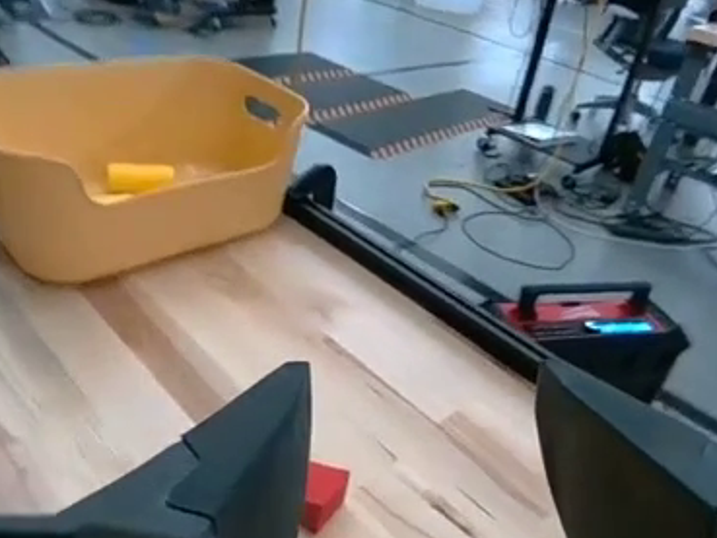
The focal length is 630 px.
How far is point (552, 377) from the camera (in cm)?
9.6
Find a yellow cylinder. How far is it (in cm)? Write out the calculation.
Position in the image: (138, 173)
Endpoints: (107, 178), (173, 178)
Size in the image = 173 - 107 = 66 px
True size ≈ 6.2 cm
Distance from the camera = focal length * true size / size in the image = 630 * 6.2 / 66 = 59.2 cm
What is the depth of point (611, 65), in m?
4.005
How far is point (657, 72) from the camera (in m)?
3.414
